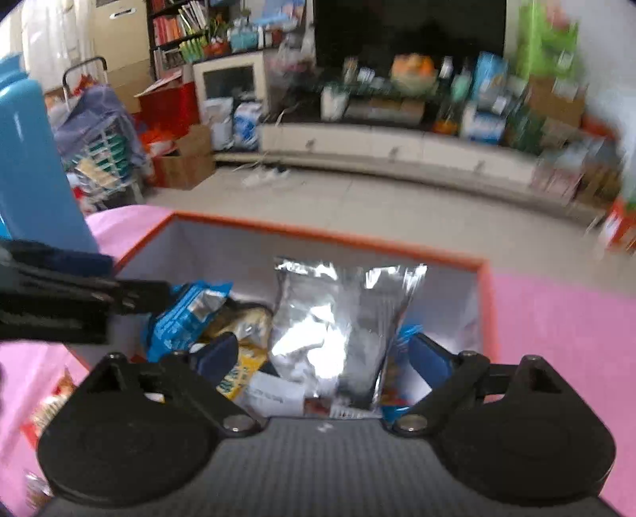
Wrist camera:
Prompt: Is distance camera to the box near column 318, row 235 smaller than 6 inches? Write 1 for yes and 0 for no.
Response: 0

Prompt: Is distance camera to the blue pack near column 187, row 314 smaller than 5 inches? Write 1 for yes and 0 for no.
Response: 0

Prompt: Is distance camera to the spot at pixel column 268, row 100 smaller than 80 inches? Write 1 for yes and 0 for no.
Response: 1

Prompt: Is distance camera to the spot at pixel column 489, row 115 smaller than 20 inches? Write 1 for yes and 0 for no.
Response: 0

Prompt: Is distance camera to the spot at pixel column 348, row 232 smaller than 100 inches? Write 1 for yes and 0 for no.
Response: 1

